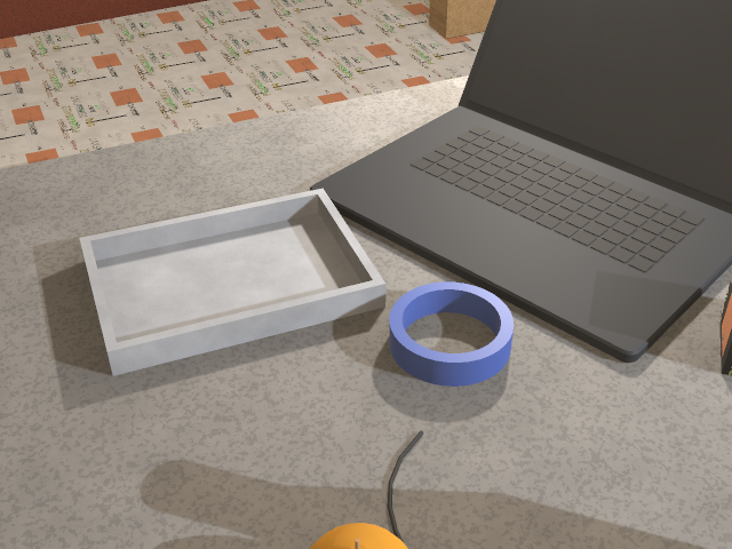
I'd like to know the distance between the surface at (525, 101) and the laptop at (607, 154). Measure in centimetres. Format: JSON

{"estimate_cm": 11.2}

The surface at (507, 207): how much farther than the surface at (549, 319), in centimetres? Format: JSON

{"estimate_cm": 11.8}

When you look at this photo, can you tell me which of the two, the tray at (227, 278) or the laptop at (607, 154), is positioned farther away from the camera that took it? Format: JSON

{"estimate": "laptop"}

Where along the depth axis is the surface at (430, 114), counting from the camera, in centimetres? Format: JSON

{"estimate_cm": 101.1}

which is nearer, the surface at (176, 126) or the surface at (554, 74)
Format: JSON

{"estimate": "surface at (554, 74)"}

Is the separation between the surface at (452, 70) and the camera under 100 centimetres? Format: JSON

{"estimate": false}

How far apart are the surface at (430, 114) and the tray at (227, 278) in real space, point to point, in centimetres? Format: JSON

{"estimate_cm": 35.7}

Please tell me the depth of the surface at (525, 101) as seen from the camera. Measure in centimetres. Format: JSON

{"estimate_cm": 95.4}

